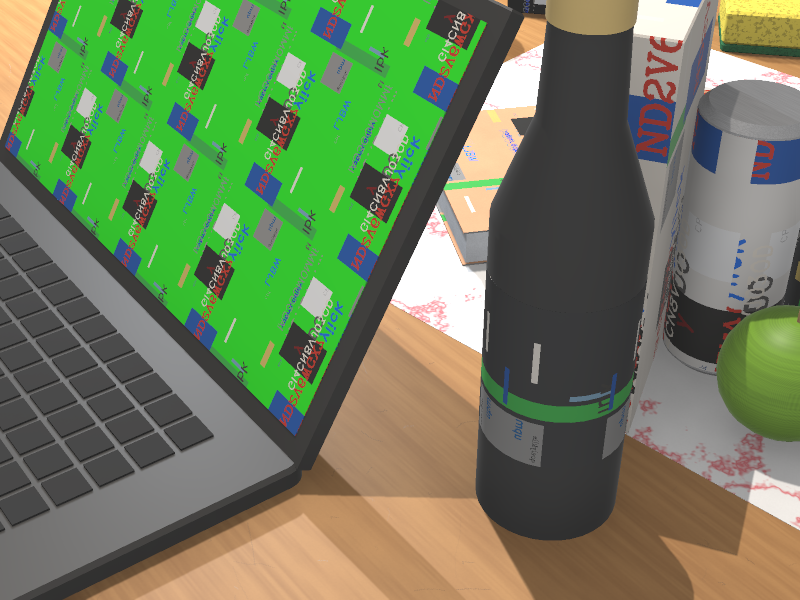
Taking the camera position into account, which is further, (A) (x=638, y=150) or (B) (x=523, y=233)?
(A) (x=638, y=150)

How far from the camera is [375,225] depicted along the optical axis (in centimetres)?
51.4

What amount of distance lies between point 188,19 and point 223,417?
0.208m

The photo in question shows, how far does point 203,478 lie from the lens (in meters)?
0.523

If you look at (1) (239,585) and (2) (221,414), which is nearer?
(1) (239,585)

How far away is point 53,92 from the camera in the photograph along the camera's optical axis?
27.99 inches

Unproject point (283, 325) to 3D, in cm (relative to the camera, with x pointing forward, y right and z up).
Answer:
(54.6, -5.1, -1.1)

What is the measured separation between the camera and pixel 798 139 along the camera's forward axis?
0.522 m

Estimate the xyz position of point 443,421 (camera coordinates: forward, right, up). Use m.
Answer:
(0.571, 0.020, -0.056)

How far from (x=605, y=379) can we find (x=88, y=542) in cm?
21.2

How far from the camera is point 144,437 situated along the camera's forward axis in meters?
0.544

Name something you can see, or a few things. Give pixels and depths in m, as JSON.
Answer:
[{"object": "can", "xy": [734, 217], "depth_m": 0.544}]

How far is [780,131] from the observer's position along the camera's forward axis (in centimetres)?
52.1

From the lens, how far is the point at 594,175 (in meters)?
0.423

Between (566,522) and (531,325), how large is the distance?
0.324 feet

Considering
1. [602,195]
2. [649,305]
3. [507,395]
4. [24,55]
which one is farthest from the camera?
[24,55]

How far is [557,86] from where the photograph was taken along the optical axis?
41.4 centimetres

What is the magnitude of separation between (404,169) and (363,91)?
0.150 feet
